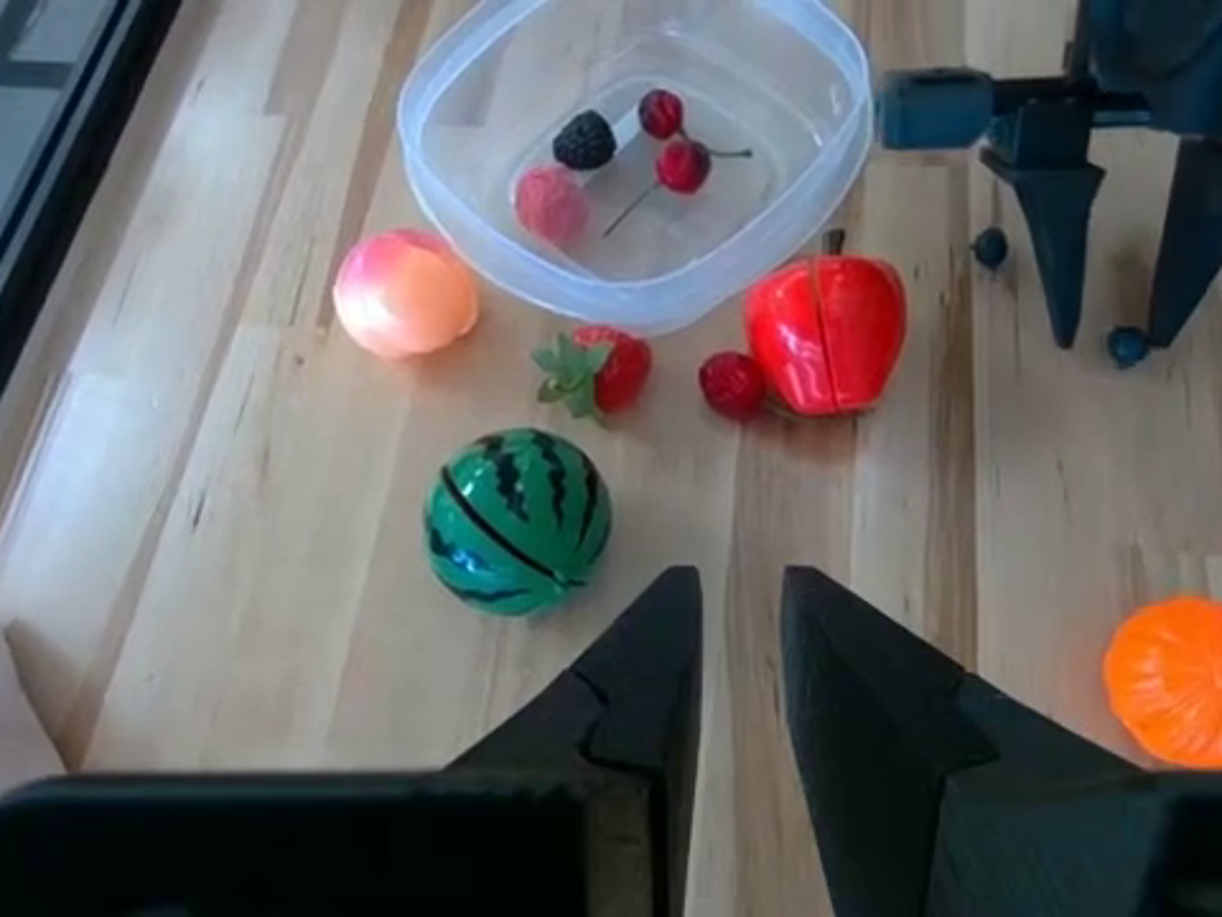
Relative to the camera, the toy strawberry sits at a depth of 30.6 centimeters.
Relative to the camera, the small red berry sits at a depth of 30.7 centimeters.
The small red berry is approximately 2.3 centimeters in width.
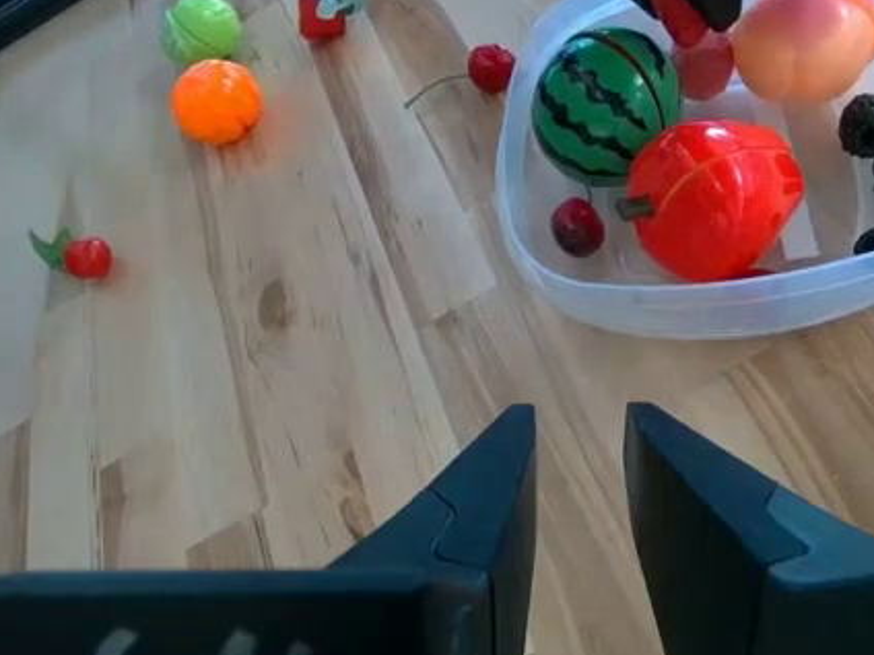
Relative to the camera, the striped green ball sits at a depth of 27.2 centimeters.
Relative to the camera, the red fruit sits at a depth of 24.5 centimeters.
The red fruit is approximately 5.7 centimeters in width.
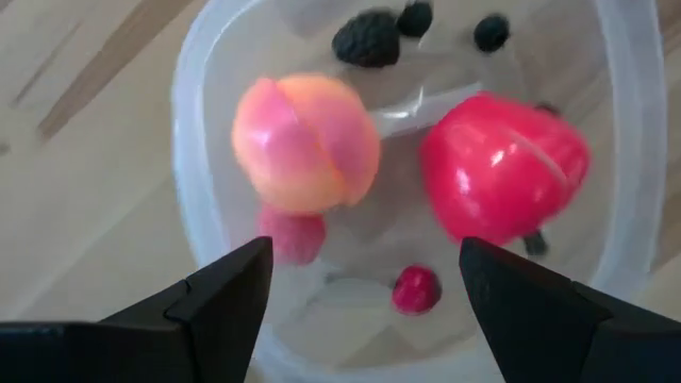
Relative to the camera, the small red berry sits at a depth of 16.7 centimeters.
Relative to the camera, the peach-coloured fruit sits at a depth of 10.9 centimeters.
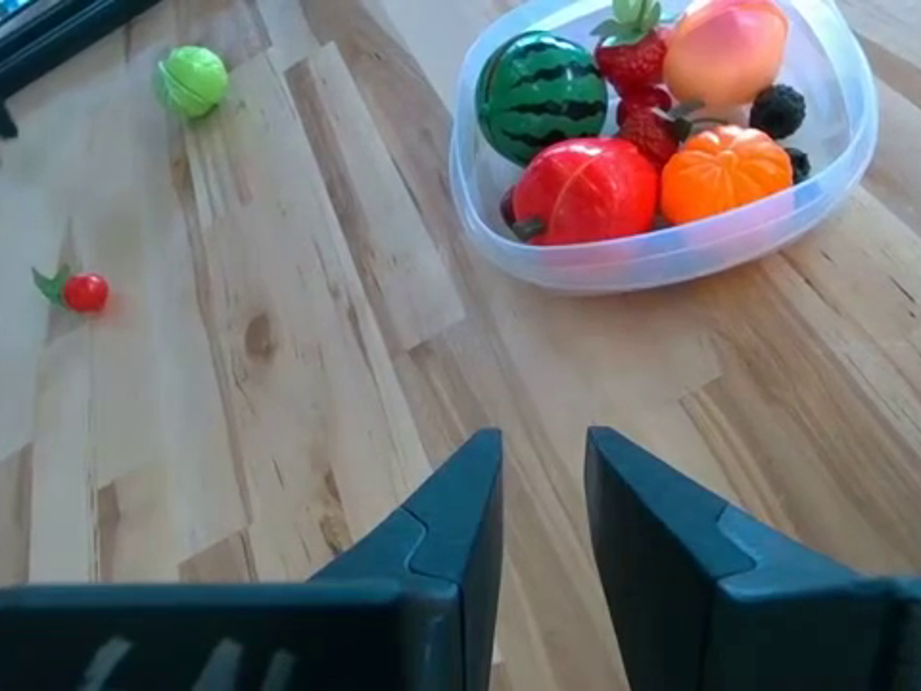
Relative to the camera, the striped green ball @ (540, 96) sits at a depth of 28.9 centimeters.
Relative to the camera, the tupperware sits at a depth of 28.1 centimeters.
